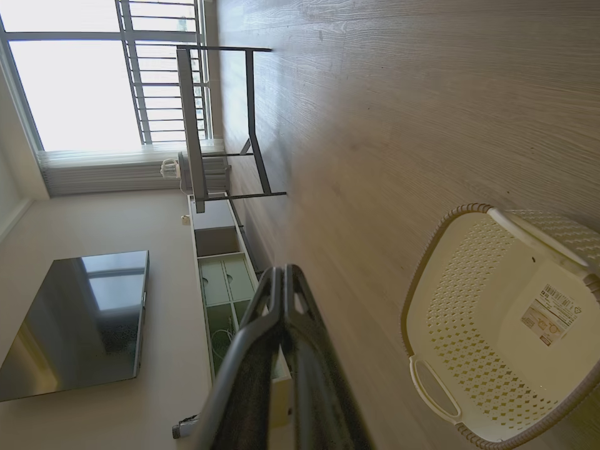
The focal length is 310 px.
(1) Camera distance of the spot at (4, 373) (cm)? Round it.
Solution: It's 130 cm away.
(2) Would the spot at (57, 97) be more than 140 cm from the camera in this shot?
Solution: Yes.
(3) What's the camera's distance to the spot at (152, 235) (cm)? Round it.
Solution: 251 cm or so.
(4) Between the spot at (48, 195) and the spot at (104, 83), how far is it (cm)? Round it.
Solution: Roughly 125 cm.
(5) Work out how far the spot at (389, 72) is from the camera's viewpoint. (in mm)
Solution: Around 737 mm.
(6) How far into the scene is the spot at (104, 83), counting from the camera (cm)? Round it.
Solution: The depth is 289 cm.
